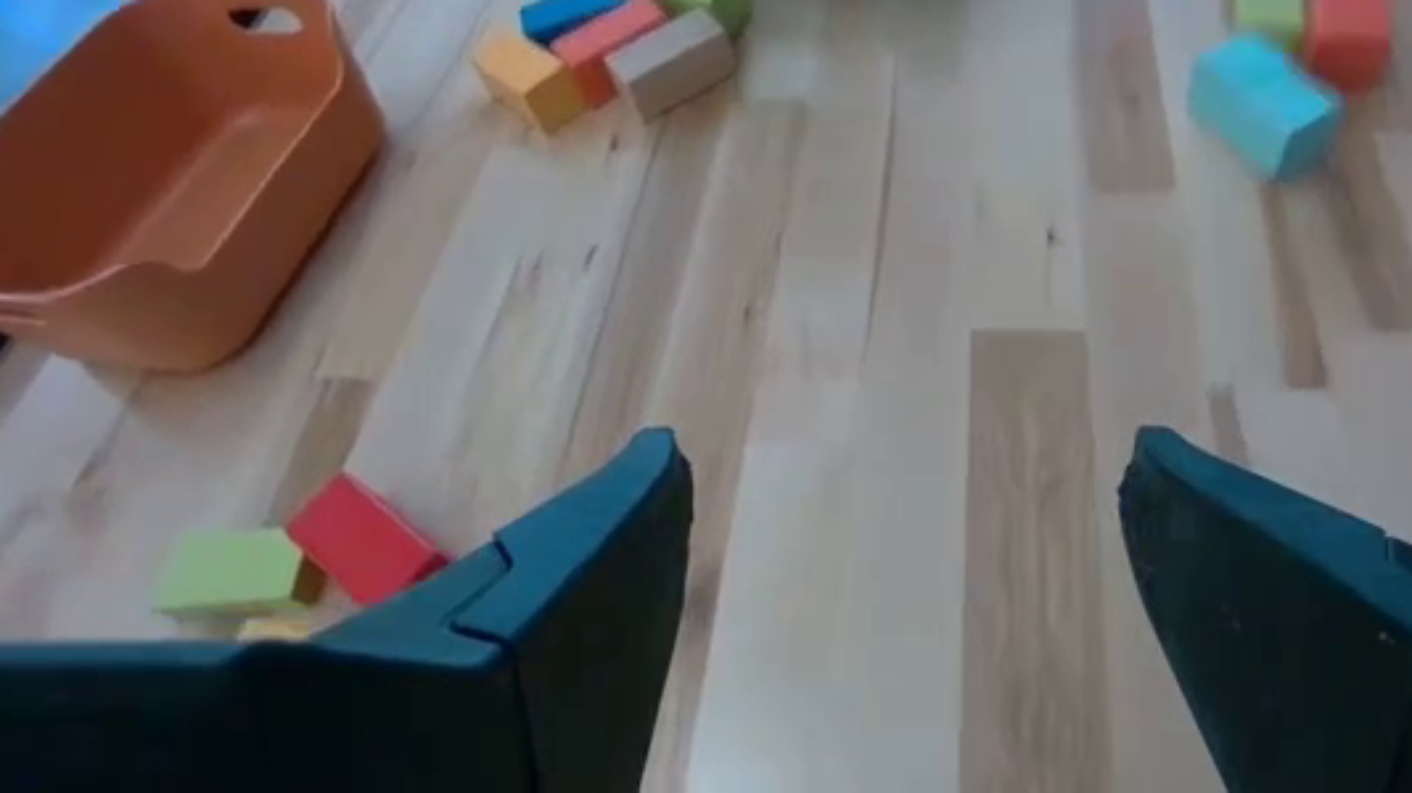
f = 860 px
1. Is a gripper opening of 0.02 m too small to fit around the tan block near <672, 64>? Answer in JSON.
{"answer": true}
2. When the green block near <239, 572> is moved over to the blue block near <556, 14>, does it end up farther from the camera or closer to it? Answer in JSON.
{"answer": "farther"}
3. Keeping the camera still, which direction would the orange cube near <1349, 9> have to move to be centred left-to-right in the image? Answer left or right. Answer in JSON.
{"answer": "left"}
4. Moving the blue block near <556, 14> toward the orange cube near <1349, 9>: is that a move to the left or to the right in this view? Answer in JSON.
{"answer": "right"}
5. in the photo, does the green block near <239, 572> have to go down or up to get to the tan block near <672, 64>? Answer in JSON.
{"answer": "up"}
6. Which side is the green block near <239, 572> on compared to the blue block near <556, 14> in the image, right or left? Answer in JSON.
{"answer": "left"}
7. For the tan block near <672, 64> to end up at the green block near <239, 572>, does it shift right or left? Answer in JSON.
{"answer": "left"}
